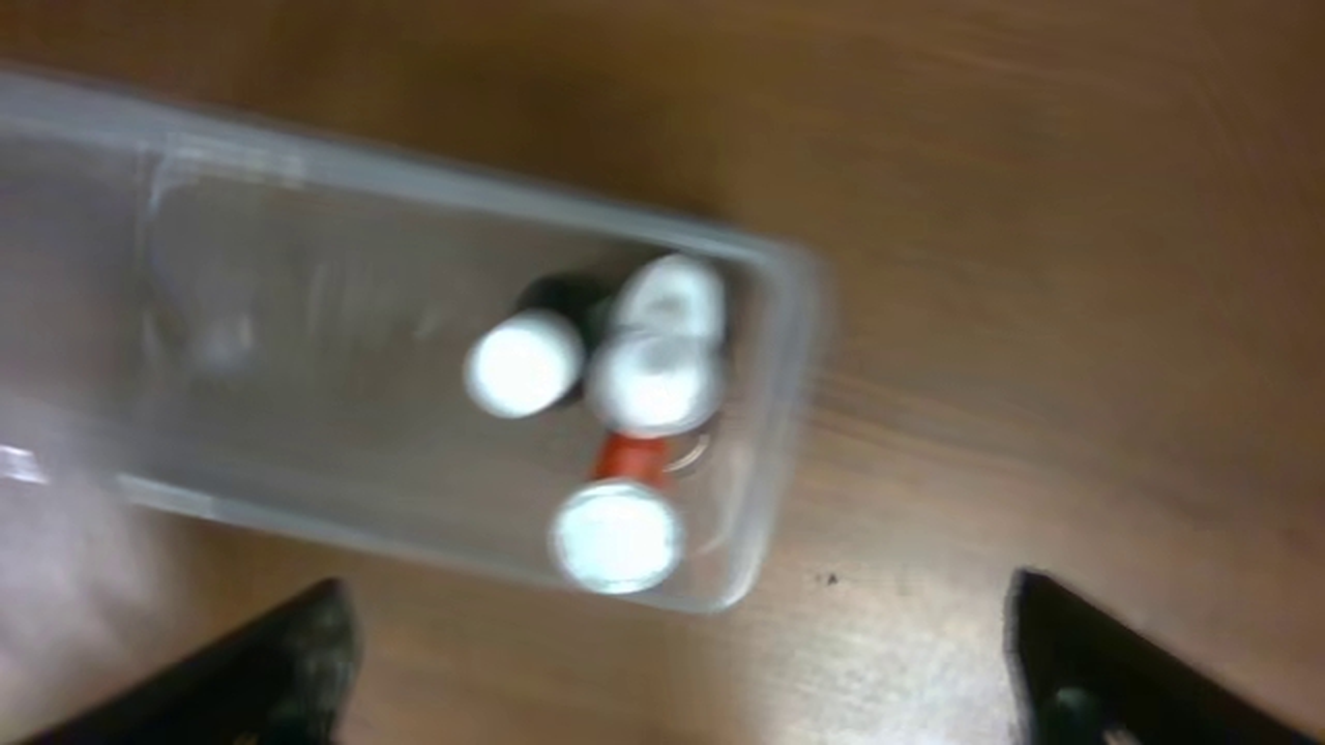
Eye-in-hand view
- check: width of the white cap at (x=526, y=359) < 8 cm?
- Yes.
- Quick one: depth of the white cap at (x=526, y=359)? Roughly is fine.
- Approx. 21 cm.
